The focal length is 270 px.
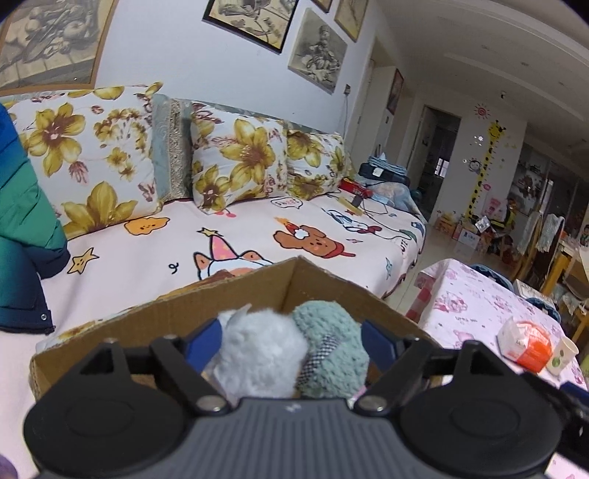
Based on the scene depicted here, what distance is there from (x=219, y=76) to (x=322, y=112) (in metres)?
0.901

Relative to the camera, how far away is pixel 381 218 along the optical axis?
4.531ft

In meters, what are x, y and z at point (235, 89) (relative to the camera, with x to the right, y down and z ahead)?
(-0.245, -0.740, 1.022)

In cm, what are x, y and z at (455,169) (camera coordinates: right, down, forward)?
(227.0, -124.4, 319.1)

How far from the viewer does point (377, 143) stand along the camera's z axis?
8.839 ft

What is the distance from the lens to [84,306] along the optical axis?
0.342 meters

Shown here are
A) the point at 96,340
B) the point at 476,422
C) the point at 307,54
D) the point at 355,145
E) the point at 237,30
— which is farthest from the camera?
the point at 355,145

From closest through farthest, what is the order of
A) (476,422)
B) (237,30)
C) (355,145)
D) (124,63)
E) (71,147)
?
(476,422) → (71,147) → (124,63) → (237,30) → (355,145)

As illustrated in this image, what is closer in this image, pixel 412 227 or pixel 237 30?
pixel 237 30

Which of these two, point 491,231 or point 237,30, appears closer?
point 237,30

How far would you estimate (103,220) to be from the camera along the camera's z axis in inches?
20.47

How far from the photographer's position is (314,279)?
295 millimetres

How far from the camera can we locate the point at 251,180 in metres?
0.899

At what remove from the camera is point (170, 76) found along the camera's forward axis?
2.477 ft

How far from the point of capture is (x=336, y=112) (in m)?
1.771

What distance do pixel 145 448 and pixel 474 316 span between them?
25.46 inches

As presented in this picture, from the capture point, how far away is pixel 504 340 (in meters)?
0.401

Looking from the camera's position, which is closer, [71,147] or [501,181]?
[71,147]

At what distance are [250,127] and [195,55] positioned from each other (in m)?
0.395

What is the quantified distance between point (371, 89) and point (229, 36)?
6.912 feet

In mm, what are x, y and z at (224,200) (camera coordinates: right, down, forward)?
(-214, -187, 843)

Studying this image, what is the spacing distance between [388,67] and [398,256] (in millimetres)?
2431

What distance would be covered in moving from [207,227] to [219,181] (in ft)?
0.591
